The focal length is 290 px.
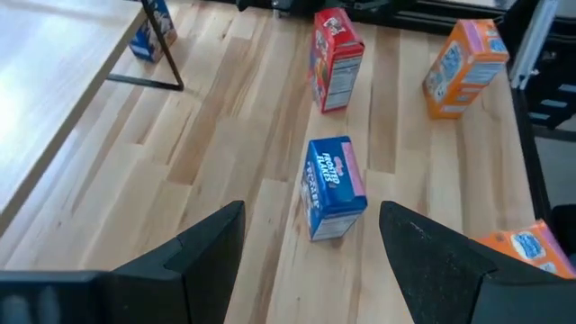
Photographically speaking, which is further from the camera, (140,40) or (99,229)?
(140,40)

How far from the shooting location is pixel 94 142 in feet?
1.367

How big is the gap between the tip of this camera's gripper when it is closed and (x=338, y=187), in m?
0.150

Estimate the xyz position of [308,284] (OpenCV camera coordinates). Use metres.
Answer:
(0.021, 0.139, 0.336)

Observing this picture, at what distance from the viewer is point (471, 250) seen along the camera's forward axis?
0.222 feet

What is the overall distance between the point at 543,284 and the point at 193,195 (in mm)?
377

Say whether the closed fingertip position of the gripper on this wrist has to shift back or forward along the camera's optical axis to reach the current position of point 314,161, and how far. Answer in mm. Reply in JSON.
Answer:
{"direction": "forward", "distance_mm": 163}

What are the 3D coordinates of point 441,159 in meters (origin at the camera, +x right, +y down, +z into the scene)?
(0.217, -0.007, 0.416)

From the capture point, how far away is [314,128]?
436mm

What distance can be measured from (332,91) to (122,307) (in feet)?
1.287

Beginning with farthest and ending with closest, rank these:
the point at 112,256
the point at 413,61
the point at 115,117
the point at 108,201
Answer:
the point at 413,61 → the point at 115,117 → the point at 108,201 → the point at 112,256

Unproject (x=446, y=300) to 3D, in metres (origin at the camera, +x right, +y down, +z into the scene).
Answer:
(0.037, 0.032, 0.069)

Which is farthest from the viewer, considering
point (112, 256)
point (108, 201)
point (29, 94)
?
point (108, 201)

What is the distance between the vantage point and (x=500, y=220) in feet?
1.231

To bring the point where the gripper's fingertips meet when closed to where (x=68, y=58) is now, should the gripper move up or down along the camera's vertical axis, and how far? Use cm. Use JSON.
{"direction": "up", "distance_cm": 12.6}

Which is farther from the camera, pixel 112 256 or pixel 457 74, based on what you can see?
pixel 457 74

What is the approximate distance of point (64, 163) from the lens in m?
0.401

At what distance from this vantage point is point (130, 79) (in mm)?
471

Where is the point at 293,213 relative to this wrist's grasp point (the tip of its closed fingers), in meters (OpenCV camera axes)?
(-0.005, 0.044, 0.266)

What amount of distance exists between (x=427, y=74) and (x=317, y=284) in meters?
0.387

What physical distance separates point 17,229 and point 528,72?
2.547 ft

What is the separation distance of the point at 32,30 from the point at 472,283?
43.0cm

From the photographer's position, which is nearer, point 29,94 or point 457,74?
point 29,94

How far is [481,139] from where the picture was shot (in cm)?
43.2

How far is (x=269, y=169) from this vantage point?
403mm

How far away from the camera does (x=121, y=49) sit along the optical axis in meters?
0.309

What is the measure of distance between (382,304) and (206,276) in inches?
12.46
